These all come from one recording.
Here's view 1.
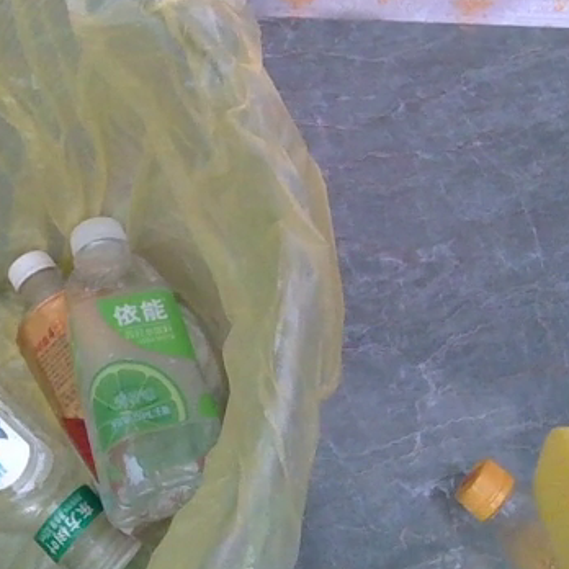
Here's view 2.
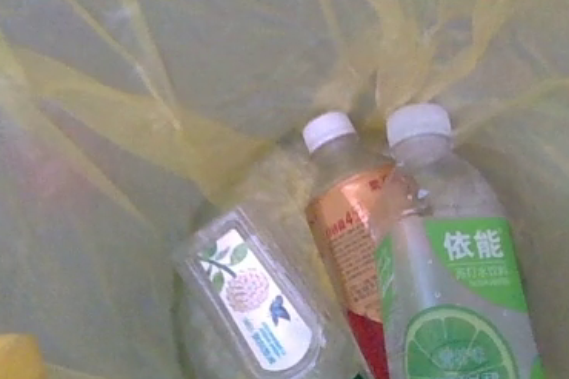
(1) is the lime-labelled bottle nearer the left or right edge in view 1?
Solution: left
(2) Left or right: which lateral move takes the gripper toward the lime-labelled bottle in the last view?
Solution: right
